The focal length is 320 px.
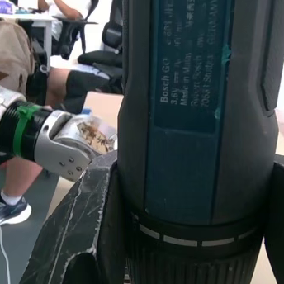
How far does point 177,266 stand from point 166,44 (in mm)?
51

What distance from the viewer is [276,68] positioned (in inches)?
2.47

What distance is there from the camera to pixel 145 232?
8.0cm

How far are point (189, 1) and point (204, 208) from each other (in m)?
0.043

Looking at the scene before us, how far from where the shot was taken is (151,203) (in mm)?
75

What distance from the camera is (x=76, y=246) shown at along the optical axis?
0.061 meters

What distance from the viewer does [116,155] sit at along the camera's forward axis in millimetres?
90

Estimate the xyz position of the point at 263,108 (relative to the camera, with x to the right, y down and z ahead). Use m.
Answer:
(0.025, -0.007, 0.065)

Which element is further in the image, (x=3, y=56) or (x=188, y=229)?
(x=3, y=56)

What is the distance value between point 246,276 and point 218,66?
5.7 centimetres

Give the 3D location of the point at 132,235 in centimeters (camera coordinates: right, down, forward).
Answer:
(-0.2, 2.3, 8.4)

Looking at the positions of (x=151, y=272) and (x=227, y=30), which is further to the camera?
(x=151, y=272)

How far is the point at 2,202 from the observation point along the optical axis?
4.265 ft

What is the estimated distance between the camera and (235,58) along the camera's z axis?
0.195ft

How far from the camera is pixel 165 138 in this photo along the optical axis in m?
0.068
